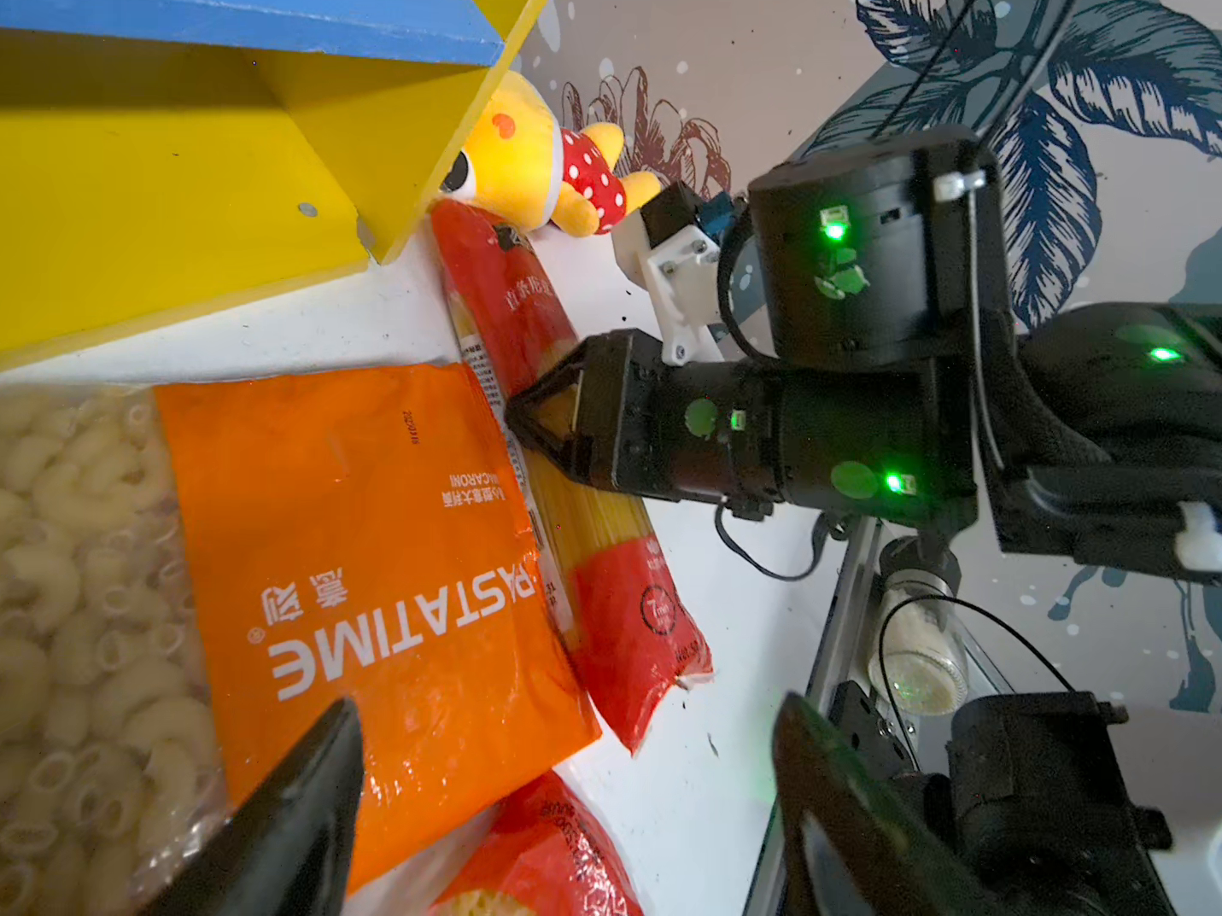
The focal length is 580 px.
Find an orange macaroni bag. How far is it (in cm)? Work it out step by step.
Location: (359, 537)
Edges: (205, 648), (539, 583)
Apparent span = √((539 − 205)² + (648 − 583)²) = 340 px
Actual span ≈ 13.5 cm
Distance = focal length × actual span ÷ apparent span = 580 × 13.5 ÷ 340 = 23.0 cm
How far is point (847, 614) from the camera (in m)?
0.458
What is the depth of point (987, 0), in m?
0.412
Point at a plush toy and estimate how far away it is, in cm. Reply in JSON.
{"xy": [530, 171], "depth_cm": 36.1}
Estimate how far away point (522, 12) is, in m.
0.244
